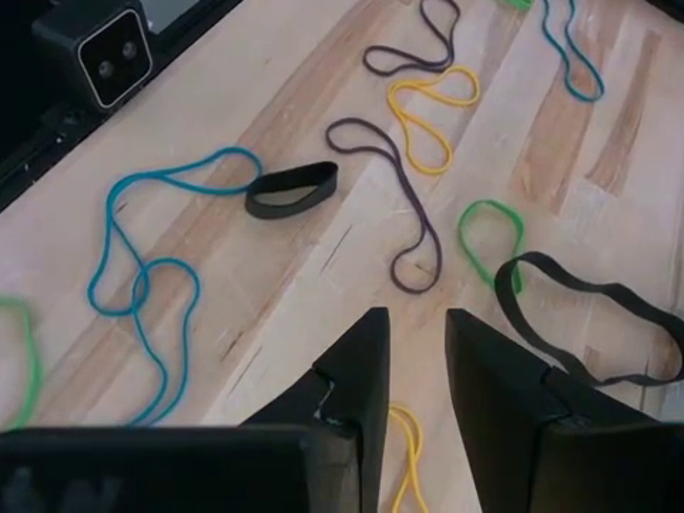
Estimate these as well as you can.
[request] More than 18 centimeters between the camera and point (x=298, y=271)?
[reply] yes
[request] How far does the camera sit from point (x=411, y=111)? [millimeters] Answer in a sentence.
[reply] The camera sees point (x=411, y=111) at a depth of 328 millimeters.
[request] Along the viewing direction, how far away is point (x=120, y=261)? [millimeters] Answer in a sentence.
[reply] Point (x=120, y=261) appears at a camera distance of 247 millimeters.
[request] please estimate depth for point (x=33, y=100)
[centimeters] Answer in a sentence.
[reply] The camera sees point (x=33, y=100) at a depth of 27.3 centimeters.
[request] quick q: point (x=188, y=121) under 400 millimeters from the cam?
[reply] yes
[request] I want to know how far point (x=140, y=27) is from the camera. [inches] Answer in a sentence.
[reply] Relative to the camera, point (x=140, y=27) sits at a depth of 10.2 inches.
